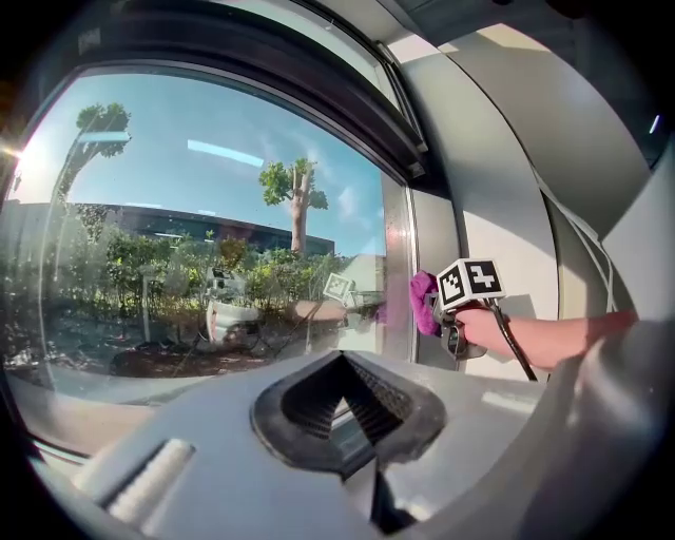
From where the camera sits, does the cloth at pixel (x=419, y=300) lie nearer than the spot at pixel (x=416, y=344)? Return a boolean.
True

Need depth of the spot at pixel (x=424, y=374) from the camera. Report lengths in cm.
6.6 centimeters.

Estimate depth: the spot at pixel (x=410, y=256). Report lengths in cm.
45.7 centimeters.

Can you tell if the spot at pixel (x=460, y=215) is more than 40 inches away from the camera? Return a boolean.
False

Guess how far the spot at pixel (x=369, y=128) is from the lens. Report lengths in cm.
30.0 centimeters.

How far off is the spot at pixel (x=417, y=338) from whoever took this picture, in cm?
44.0 centimeters.

